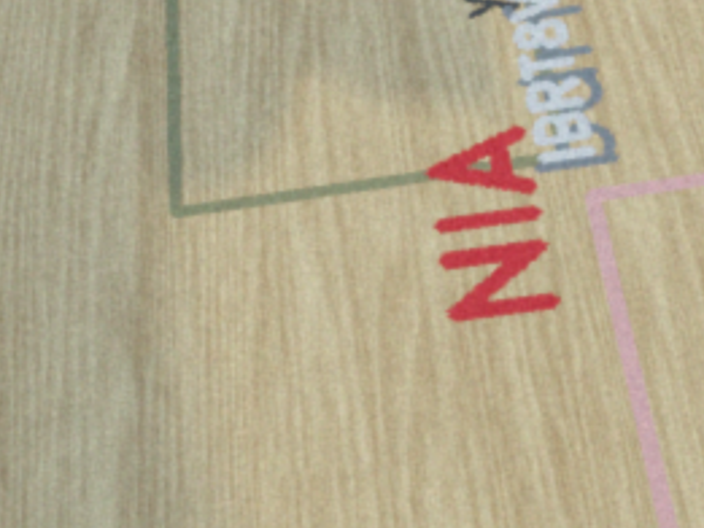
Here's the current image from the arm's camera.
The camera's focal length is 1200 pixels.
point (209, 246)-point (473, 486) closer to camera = point (473, 486)
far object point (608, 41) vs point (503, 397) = point (608, 41)
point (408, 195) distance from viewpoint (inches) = 11.5
